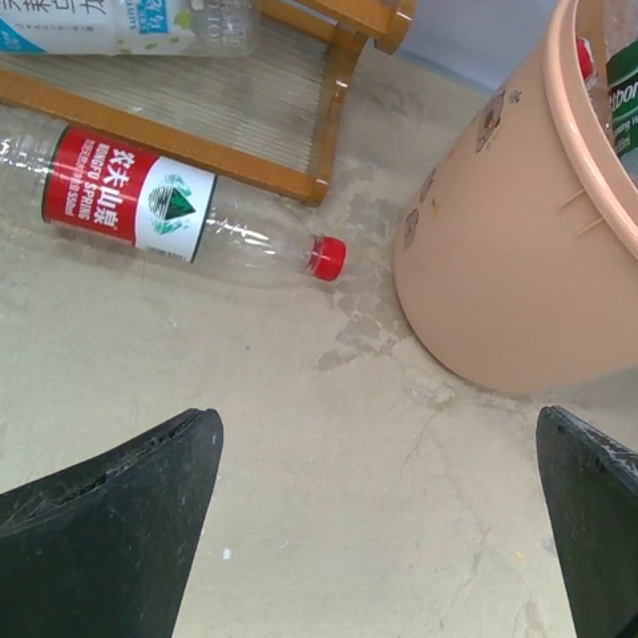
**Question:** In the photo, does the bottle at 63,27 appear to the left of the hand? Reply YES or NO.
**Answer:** YES

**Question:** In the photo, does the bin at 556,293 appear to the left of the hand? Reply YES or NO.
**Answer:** NO

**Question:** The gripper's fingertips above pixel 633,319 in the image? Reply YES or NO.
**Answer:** NO.

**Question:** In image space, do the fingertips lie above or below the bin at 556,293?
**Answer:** In the picture, the fingertips are below the bin at 556,293.

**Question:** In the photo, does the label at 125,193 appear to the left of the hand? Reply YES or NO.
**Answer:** YES

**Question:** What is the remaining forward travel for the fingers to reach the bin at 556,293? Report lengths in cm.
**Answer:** Along the tool axis, the bin at 556,293 sits beyond the tool tip by 15.3 centimetres.

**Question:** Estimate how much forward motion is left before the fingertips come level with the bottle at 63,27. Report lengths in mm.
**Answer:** The approach-axis offset between the TCP and the bottle at 63,27 is 295 millimetres.

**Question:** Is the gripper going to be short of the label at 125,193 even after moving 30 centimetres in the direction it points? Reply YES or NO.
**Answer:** NO

